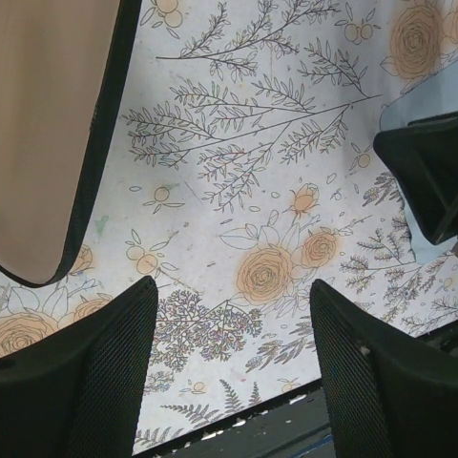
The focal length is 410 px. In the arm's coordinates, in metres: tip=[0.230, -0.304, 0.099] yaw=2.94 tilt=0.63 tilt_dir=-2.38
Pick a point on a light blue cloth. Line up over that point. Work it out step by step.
Light blue cloth: at (456, 90)
Spot straight below the gripper: (172, 210)
Gap right in the image ≈ 0.195 m
Gap up in the image ≈ 0.062 m
Image right, in the arm's axes = (cos(yaw), sin(yaw)) = (cos(2.94), sin(2.94)) = (-0.980, 0.200)
Image up, in the arm's axes = (-sin(yaw), cos(yaw)) = (-0.200, -0.980)
Move = gap right × image right + gap up × image up = 0.195 × (-0.980, 0.200) + 0.062 × (-0.200, -0.980) = (-0.203, -0.022) m
Target = tip + move = (0.230, -0.304) + (-0.203, -0.022) = (0.027, -0.326) m
Distance to move = √((-0.203)² + (-0.022)²) = 0.204 m
Lined up already (within 0.02 m)? 0.204 ≥ 0.02, so no
